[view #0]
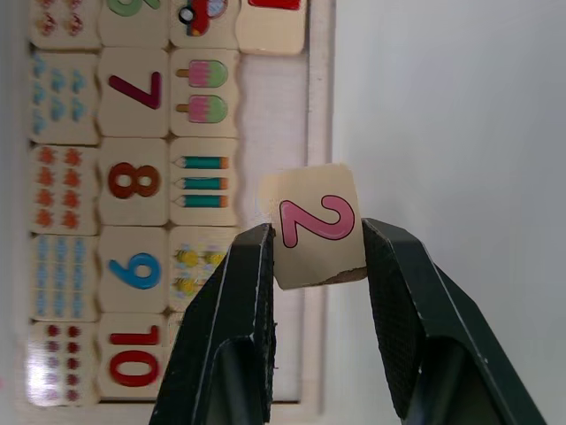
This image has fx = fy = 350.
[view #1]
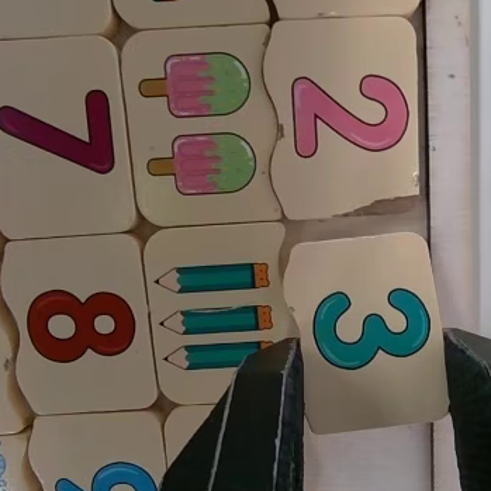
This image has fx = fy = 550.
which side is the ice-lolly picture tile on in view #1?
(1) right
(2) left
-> (1)
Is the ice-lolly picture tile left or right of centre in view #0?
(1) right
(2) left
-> (2)
